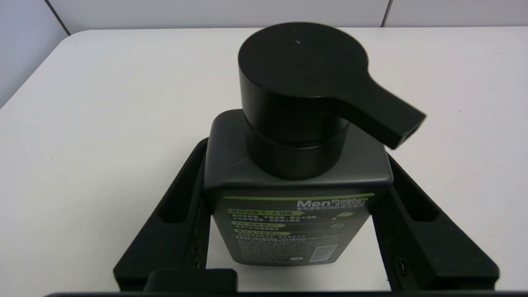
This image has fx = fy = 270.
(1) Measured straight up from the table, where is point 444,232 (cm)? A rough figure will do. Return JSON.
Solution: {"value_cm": 10}
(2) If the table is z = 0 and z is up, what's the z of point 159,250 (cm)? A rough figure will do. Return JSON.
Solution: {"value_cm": 10}
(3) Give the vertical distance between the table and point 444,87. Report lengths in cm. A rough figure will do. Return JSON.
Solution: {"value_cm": 0}
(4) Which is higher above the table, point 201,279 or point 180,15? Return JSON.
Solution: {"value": "point 201,279"}
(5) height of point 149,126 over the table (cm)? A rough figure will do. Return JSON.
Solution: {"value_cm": 0}
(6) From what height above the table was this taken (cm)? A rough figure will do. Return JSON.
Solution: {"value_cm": 18}
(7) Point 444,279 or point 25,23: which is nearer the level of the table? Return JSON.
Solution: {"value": "point 25,23"}
